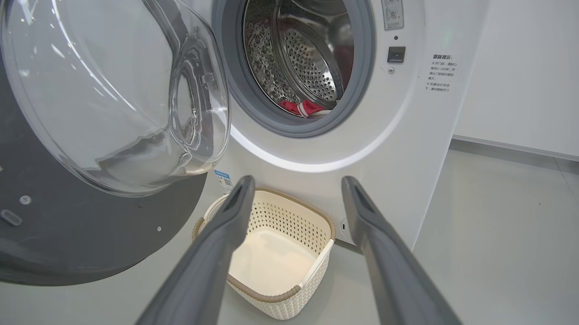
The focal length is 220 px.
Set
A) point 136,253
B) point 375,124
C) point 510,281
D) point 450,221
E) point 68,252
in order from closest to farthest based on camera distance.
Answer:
point 68,252
point 136,253
point 375,124
point 510,281
point 450,221

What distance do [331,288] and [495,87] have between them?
33.02 inches

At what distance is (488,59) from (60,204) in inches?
42.07

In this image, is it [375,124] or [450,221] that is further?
[450,221]

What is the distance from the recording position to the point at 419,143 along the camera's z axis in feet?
1.166

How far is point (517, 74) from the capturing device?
0.662 meters

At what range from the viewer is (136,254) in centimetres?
27.9

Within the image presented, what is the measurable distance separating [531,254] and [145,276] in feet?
3.261

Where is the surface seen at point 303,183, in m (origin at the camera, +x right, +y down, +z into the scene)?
(0.034, 0.008, 0.536)

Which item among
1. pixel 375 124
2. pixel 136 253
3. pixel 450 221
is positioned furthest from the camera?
pixel 450 221

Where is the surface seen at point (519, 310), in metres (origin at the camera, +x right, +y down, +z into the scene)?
(0.475, 0.269, 0.428)

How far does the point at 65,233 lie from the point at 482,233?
0.846m

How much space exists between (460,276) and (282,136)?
1.737ft

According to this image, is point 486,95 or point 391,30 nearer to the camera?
point 391,30

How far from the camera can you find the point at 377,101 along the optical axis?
36.7 cm

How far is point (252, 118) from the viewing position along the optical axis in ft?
1.721

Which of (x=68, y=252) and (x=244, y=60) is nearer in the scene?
(x=68, y=252)

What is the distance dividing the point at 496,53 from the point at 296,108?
0.686 meters

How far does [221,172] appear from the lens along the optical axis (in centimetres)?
68.6

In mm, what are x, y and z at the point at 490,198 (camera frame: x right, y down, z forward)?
(645, 59, 692)

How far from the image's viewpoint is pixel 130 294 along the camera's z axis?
1.787 feet

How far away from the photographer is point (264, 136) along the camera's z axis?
0.534m

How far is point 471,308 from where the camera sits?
446 millimetres
